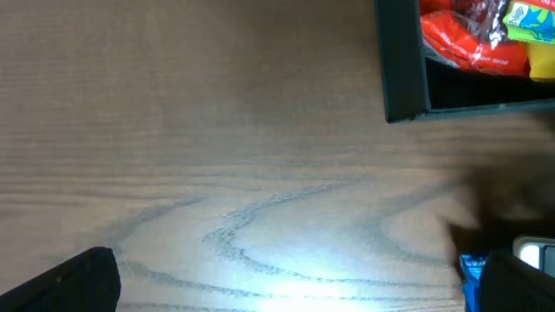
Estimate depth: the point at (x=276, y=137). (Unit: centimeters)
29.9
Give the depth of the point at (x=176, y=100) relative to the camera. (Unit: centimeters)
30.0
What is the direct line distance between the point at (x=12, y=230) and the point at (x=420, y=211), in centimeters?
30.8
